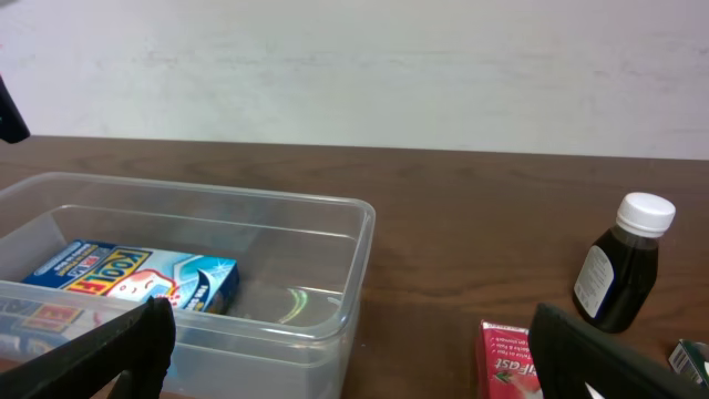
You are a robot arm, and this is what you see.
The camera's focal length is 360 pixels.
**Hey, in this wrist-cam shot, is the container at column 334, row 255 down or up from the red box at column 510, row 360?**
up

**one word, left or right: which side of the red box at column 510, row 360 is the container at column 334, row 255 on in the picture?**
left

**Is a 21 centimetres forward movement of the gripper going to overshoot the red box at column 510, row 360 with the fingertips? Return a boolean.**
true

